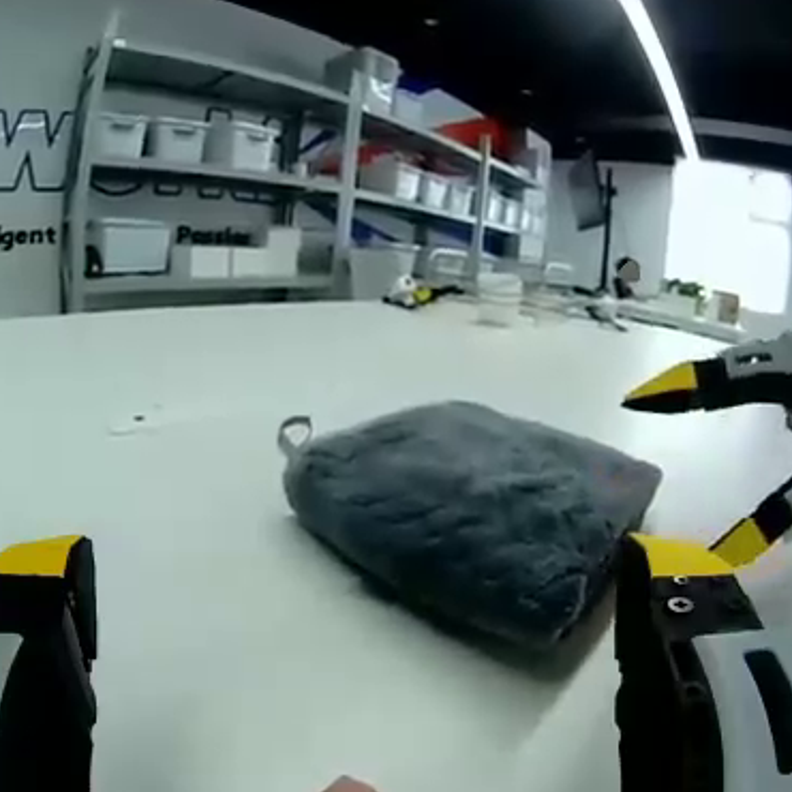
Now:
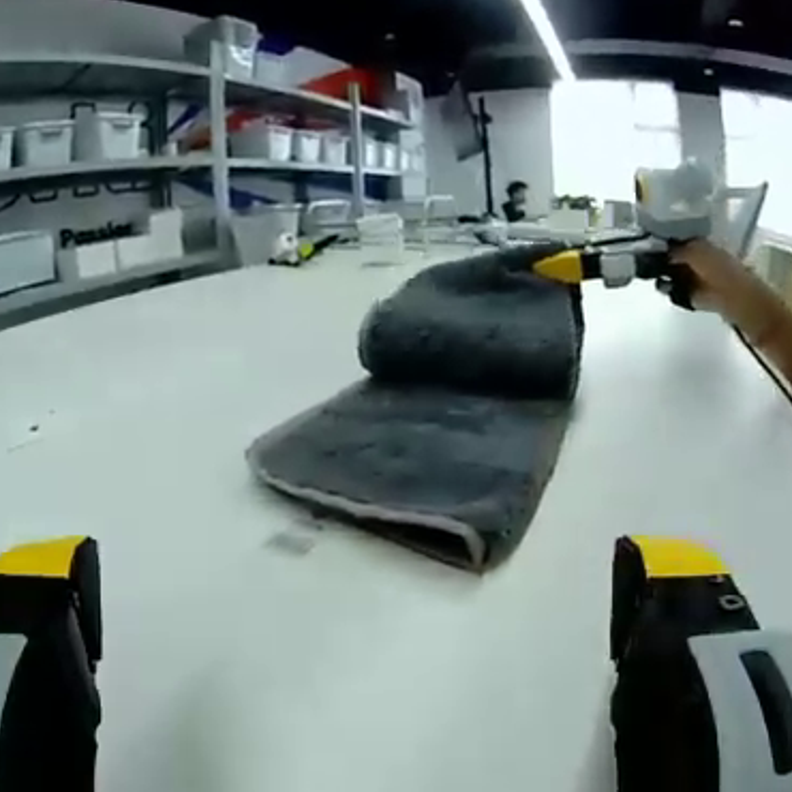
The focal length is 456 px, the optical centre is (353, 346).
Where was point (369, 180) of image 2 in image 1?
[488, 234]
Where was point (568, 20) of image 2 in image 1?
[697, 97]
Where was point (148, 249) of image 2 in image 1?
[262, 262]
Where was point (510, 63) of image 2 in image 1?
[639, 135]
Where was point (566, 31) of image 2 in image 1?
[694, 108]
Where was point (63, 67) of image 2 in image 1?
[204, 70]
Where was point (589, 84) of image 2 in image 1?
[712, 166]
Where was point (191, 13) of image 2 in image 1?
[335, 40]
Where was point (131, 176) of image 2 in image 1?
[257, 188]
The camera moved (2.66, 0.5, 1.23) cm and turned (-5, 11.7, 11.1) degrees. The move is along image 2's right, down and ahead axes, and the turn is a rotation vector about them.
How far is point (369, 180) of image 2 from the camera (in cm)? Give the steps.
Match in image 1: (488, 234)
Lens distortion: small
With the camera's turn undone = (488, 234) rotated by (5, -11.7, -11.1) degrees = (367, 180)
Parallax in x = 367 - 369 = -2 px, too small to triangulate
Depth ~ 485.2 cm
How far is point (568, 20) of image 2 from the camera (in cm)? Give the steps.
Match in image 1: (697, 97)
Lens distortion: too large to triangulate
Depth ~ 367.2 cm
